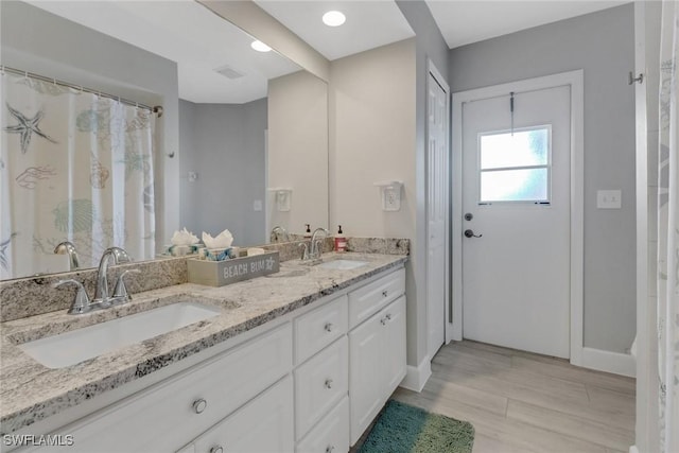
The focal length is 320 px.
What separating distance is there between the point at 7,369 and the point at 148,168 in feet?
2.71

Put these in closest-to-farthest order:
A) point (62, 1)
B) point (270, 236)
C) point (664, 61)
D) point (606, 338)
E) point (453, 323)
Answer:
point (664, 61) → point (62, 1) → point (270, 236) → point (606, 338) → point (453, 323)

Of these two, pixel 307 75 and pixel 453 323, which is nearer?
pixel 307 75

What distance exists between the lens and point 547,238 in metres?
2.43

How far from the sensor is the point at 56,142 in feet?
3.23

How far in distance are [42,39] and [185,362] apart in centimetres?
103

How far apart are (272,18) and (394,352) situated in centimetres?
200

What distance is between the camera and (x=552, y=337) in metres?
2.45

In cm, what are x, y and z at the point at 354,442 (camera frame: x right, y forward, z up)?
(7, 144, -97)

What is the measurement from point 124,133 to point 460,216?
240 centimetres

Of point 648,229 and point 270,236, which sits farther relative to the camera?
point 270,236

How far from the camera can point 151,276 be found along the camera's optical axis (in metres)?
1.19

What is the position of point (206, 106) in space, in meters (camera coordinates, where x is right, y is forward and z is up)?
(-0.60, 1.44, 0.54)

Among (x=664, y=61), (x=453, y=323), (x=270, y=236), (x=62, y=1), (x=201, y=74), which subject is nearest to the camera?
(x=664, y=61)

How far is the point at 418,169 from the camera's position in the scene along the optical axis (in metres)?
2.03

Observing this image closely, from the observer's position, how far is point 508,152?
8.39ft

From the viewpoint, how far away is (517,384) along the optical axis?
2.09 m

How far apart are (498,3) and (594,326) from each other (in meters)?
2.31

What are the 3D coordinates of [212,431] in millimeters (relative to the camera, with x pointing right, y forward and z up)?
(-304, 774, -492)

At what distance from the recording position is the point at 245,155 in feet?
5.55

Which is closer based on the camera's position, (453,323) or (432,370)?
(432,370)

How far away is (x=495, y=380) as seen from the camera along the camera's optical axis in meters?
2.14

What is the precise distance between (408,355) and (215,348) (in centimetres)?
156
